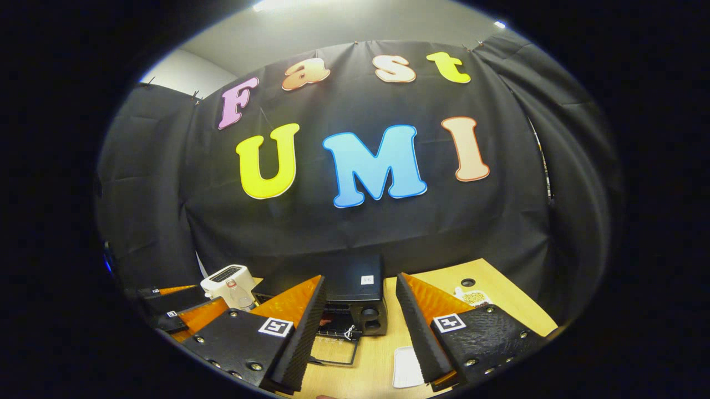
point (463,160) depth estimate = 56.5 cm
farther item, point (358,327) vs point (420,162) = point (420,162)
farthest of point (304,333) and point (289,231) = point (289,231)
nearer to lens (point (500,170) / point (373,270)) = point (373,270)
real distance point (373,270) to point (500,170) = 66.2 cm
